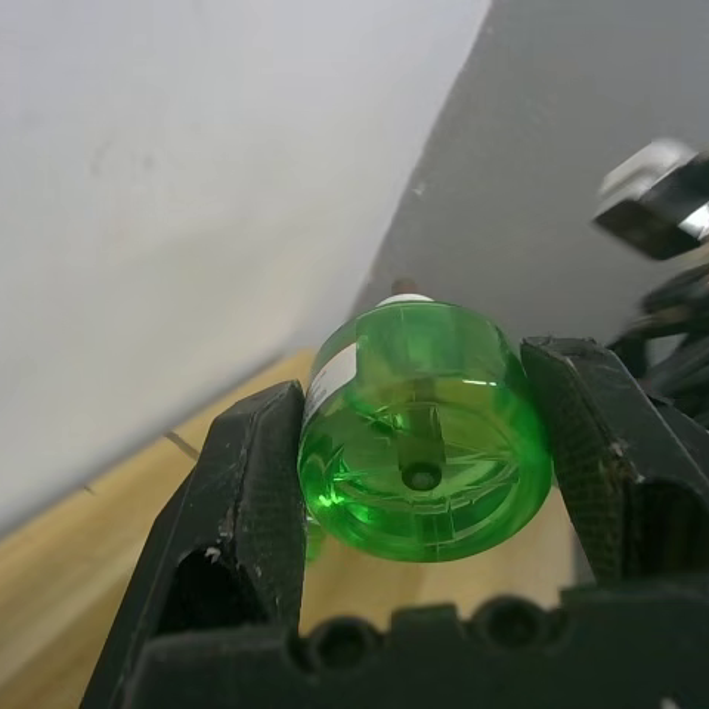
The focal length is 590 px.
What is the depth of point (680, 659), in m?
0.050
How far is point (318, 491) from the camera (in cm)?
9.8
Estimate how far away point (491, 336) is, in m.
0.102
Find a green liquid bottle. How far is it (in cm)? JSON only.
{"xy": [424, 458], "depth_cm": 9.6}
